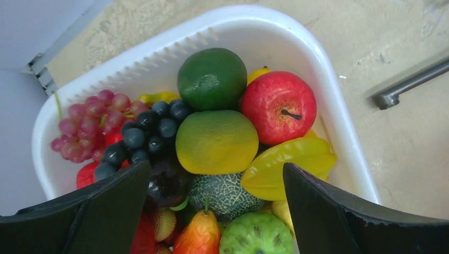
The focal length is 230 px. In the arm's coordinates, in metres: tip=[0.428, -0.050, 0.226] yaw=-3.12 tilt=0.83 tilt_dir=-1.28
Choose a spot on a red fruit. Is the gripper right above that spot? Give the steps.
Red fruit: at (278, 99)
Going straight down, the gripper lands at: (228, 157)
Gap right in the picture ≈ 0.035 m
Gap up in the picture ≈ 0.049 m
Picture right, in the arm's axes = (cos(yaw), sin(yaw)) = (cos(-3.12), sin(-3.12)) = (-1.000, -0.022)
Picture up, in the arm's axes = (-sin(yaw), cos(yaw)) = (0.022, -1.000)
Move = gap right × picture right + gap up × picture up = 0.035 × (-1.000, -0.022) + 0.049 × (0.022, -1.000) = (-0.034, -0.050) m
Target = tip + move = (0.428, -0.050) + (-0.034, -0.050) = (0.394, -0.100) m
Length of the move = √((-0.034)² + (-0.050)²) = 0.060 m
Lined up (within 0.02 m)? 0.060 ≥ 0.02, so no
